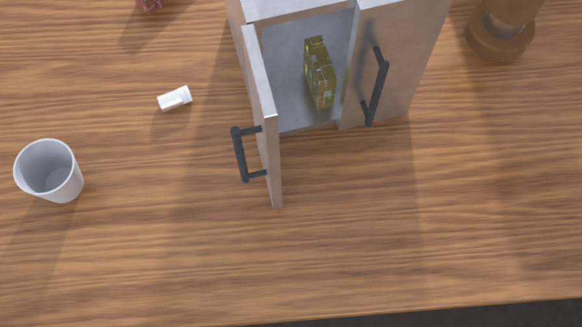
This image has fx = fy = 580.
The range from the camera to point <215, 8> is 39 inches.
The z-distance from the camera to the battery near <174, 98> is 35 inches.
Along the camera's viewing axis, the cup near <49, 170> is 34 inches out.
